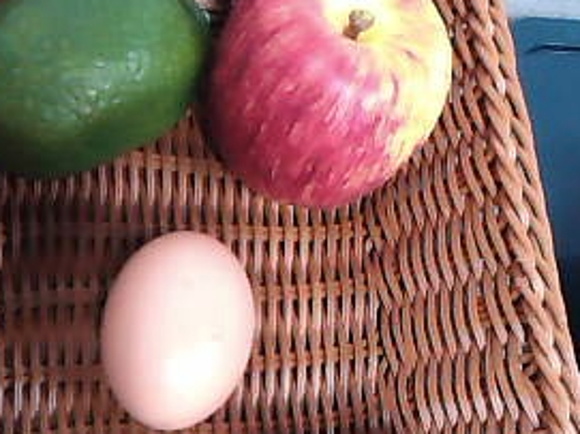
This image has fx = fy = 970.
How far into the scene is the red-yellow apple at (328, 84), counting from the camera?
26.7 centimeters
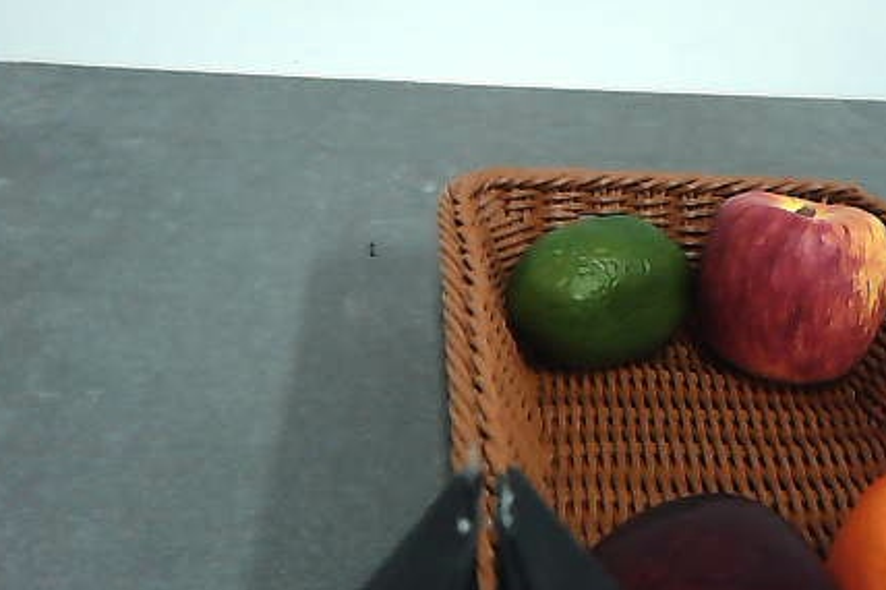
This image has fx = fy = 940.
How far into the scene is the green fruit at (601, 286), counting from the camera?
34.3 centimeters
